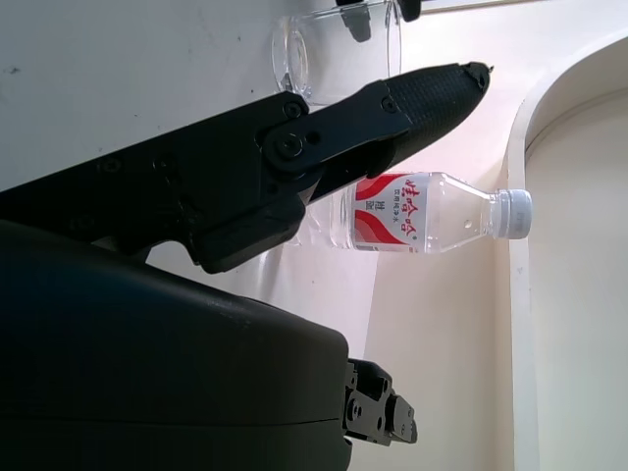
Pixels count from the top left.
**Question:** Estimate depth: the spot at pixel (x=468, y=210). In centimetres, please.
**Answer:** 26.7cm

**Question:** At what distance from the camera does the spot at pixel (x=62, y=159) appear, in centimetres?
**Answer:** 13.5cm

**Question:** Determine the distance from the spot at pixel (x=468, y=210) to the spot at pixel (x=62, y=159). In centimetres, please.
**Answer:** 23.5cm

